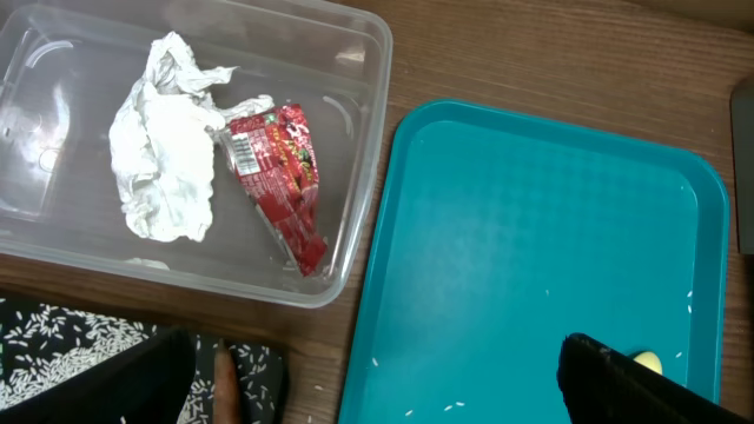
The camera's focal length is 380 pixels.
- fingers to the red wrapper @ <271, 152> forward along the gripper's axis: 22.2 centimeters
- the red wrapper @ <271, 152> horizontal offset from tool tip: left 8.4 centimeters
